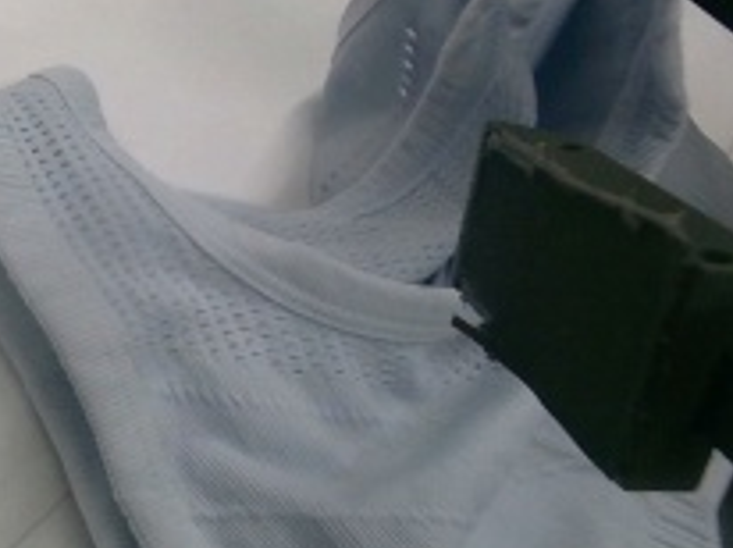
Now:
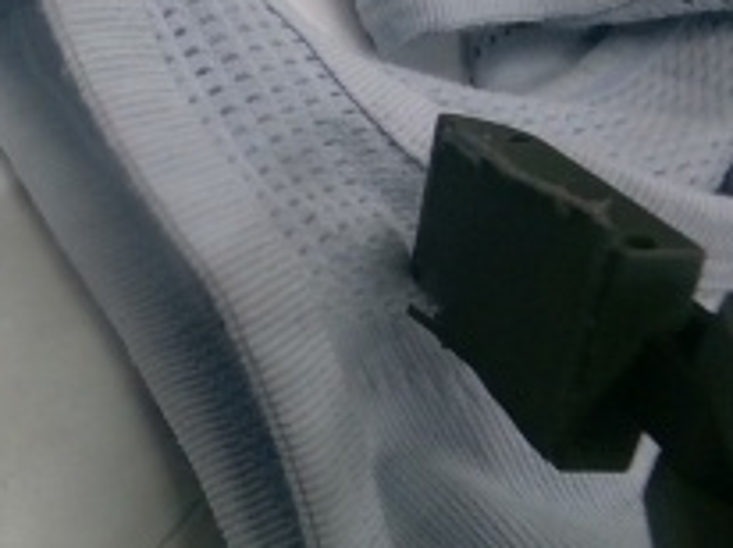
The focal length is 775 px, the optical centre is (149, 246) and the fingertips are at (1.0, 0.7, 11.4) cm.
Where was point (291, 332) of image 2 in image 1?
[104, 360]
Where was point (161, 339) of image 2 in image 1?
[42, 377]
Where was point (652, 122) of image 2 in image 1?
[395, 229]
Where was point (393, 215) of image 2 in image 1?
[197, 290]
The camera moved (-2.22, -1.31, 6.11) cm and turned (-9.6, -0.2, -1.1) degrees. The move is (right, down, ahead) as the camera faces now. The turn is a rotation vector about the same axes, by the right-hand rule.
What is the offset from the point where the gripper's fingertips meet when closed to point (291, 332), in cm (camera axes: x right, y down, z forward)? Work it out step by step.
In image 1: (104, 360)
Lens distortion: small
With the camera's turn undone = (104, 360) rotated by (9.6, 0.2, 1.1) degrees = (106, 228)
Parallax in x = 106 - 291 = -185 px
Pixels from centre = 106 - 149 = -43 px
Depth = (focal length * move right - pixels from centre * move ahead) / parallax = (775 * (-2.22) - (-43) * 6.11) / (-185) = (-1720.5 - (-262.73)) / (-185) = -1457.77 / (-185) = 7.9 cm
Right of the camera = (x - centre x) * depth / focal length = (291 - 149) * 7.9 / 775 = 1.4 cm
Down from the camera = (y - centre y) * depth / focal length = (332 - 246) * 7.9 / 775 = 0.9 cm
From the fingertips = (right, down, depth) - fingertips = (1.4, 0.9, 7.9) - (1.0, 0.7, 11.4) = (0.4, 0.2, -3.5) cm
Is that point where the fingertips would close? maybe
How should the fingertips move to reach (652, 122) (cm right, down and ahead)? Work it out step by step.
In image 1: (395, 229)
Lens distortion: small
With the camera's turn undone = (395, 229) rotated by (9.6, 0.2, 1.1) degrees = (404, 102)
Parallax in x = 404 - 652 = -248 px
Pixels from centre = 404 - 149 = 255 px
Depth = (focal length * move right - pixels from centre * move ahead) / parallax = (775 * (-2.22) - 255 * 6.11) / (-248) = (-1720.5 - 1558.05) / (-248) = -3278.55 / (-248) = 13.2 cm
Right of the camera = (x - centre x) * depth / focal length = (652 - 149) * 13.2 / 775 = 8.6 cm
Down from the camera = (y - centre y) * depth / focal length = (122 - 246) * 13.2 / 775 = -2.1 cm
From the fingertips = (right, down, depth) - fingertips = (8.6, -2.1, 13.2) - (1.0, 0.7, 11.4) = (7.6, -2.8, 1.8) cm
Is that point where the fingertips would close? no
